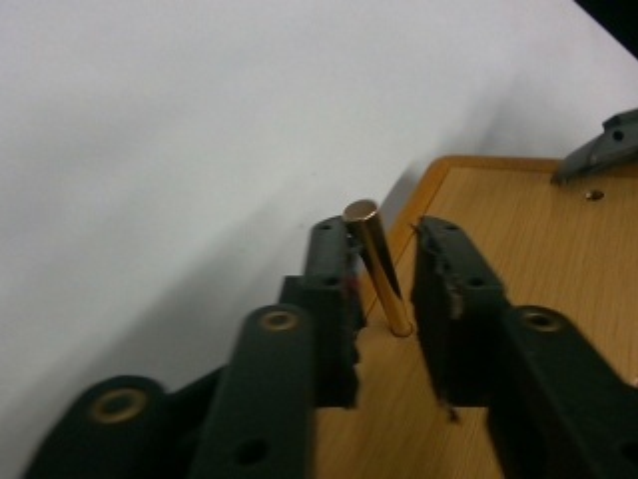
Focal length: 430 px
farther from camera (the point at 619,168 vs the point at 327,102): point at 327,102
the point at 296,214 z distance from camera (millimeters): 150
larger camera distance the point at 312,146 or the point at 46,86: point at 312,146
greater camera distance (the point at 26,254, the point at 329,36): point at 329,36
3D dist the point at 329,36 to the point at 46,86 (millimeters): 118
